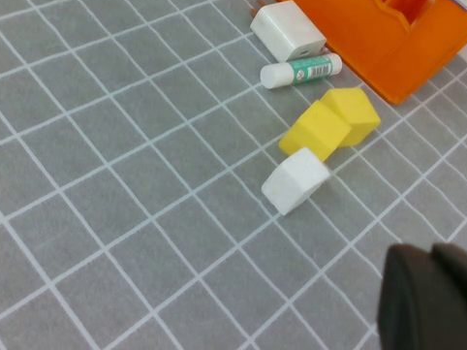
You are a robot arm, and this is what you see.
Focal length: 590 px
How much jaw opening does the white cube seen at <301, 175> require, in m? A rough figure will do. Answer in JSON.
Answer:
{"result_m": 0.03}
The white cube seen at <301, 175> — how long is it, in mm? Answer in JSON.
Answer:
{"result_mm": 45}
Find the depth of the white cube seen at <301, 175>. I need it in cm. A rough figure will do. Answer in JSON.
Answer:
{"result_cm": 41}
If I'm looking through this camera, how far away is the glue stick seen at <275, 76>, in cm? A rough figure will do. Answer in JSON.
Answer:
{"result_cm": 49}
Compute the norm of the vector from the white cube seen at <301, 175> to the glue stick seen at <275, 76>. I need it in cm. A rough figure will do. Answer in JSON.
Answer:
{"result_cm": 12}
